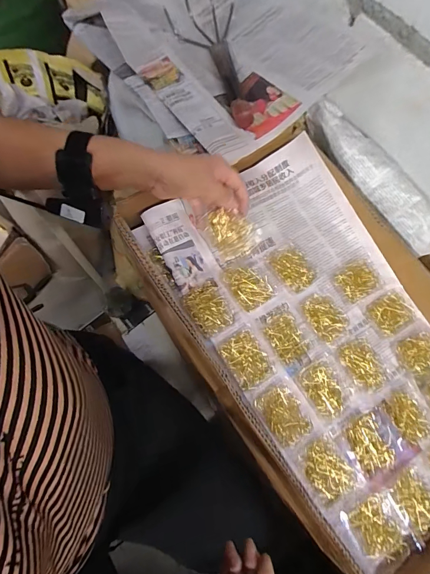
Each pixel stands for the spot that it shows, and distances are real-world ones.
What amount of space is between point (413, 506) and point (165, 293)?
39.9 cm

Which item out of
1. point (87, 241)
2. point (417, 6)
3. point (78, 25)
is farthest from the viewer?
point (87, 241)

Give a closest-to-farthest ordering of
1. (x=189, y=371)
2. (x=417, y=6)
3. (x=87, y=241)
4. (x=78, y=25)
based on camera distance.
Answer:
(x=417, y=6) < (x=78, y=25) < (x=87, y=241) < (x=189, y=371)

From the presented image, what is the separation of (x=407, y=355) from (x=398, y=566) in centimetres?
24.9

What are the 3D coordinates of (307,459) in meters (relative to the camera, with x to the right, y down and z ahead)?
(0.114, 0.213, 0.419)

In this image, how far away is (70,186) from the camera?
377 millimetres

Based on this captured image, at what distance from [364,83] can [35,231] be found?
788mm

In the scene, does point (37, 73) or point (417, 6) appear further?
point (37, 73)

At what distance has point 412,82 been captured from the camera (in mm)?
490

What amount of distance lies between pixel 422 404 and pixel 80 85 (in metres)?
0.853

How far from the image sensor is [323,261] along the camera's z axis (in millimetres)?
517

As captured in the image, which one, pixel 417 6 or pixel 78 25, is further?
pixel 78 25

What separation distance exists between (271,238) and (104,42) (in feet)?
1.546

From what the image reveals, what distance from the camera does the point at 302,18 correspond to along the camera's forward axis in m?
0.541

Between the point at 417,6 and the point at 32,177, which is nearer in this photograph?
the point at 32,177

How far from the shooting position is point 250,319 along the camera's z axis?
18.69 inches

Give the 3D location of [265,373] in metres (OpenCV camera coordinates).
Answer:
(0.065, 0.112, 0.440)

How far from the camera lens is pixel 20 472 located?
10.37 inches

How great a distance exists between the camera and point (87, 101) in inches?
29.26

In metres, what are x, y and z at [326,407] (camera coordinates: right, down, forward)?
(0.143, 0.155, 0.438)

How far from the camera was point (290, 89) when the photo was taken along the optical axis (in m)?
0.501

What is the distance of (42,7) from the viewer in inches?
31.52

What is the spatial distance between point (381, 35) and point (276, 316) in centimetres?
42.5
